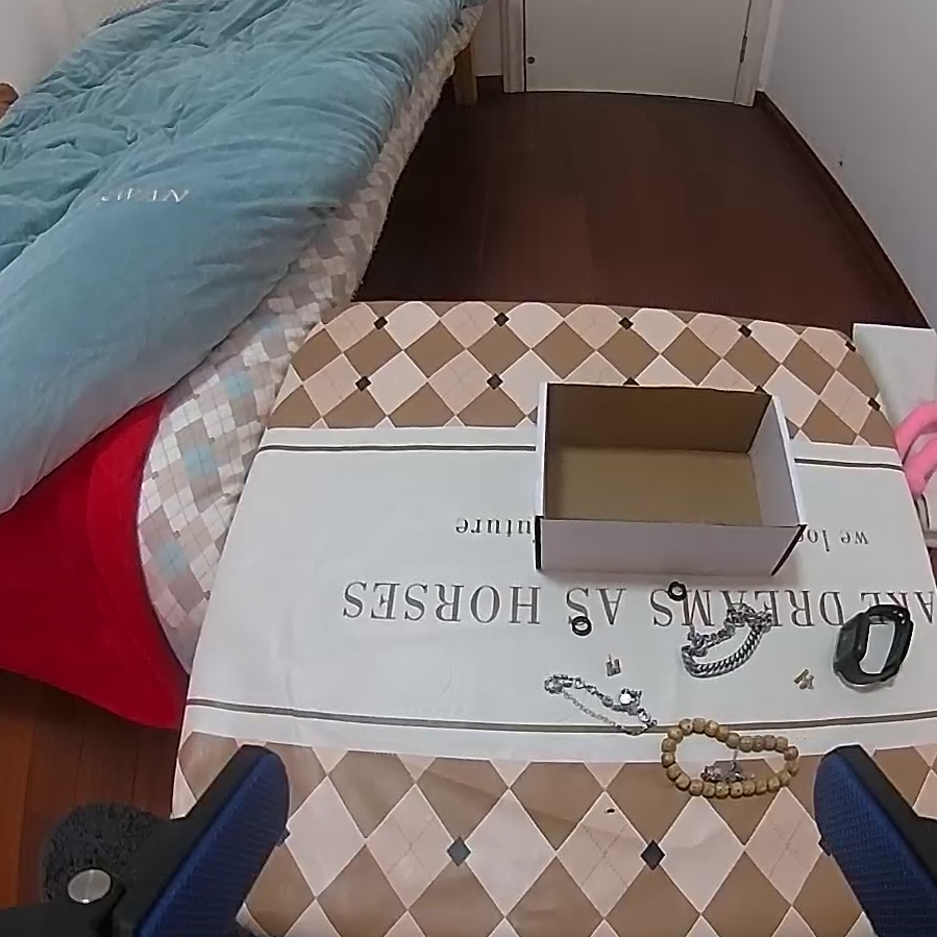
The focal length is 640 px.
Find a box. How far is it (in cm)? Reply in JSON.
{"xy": [649, 478], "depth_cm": 49.7}
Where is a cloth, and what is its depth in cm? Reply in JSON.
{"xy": [94, 243], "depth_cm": 40.7}
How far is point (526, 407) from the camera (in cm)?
53.5
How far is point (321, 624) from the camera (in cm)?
43.8
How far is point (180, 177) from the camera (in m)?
0.464
